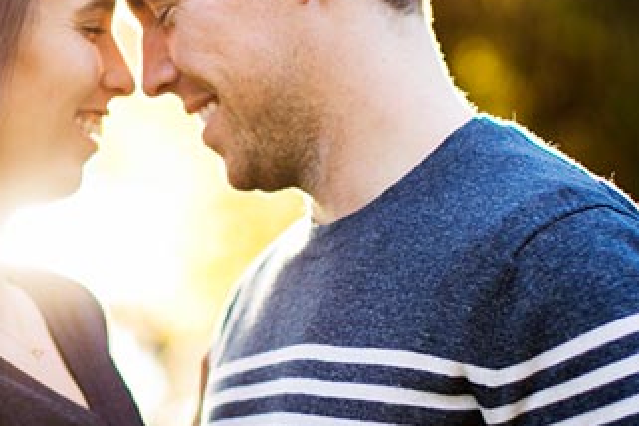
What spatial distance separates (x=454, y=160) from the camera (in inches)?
95.9

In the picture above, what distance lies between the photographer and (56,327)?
2.84 m

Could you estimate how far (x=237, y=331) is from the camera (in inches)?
110

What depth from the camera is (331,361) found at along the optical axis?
2413mm

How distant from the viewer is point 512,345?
2150 mm

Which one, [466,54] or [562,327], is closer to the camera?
[562,327]

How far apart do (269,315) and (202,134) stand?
0.39m

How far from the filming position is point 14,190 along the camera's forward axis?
2.67 meters

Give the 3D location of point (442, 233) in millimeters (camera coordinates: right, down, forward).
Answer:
(189, 32, 2323)

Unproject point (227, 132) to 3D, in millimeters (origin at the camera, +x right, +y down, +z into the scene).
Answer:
(-167, -147, 2699)

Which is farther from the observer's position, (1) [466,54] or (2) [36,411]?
(1) [466,54]

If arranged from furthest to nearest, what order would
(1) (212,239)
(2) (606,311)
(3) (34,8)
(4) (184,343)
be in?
(4) (184,343) → (1) (212,239) → (3) (34,8) → (2) (606,311)

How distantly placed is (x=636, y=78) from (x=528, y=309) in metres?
11.5

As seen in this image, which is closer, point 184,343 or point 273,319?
point 273,319

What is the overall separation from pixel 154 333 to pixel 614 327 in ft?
46.2

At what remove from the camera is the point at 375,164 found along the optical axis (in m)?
2.55

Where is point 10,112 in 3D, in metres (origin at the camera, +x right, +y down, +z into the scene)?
(-0.54, -0.18, 2.57)

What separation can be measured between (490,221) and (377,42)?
0.48 metres

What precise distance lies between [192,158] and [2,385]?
9890mm

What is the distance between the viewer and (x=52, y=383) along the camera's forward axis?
8.62 feet

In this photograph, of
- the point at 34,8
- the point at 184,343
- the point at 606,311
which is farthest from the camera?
the point at 184,343

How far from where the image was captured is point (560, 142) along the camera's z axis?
46.6ft

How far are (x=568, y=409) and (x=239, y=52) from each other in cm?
91
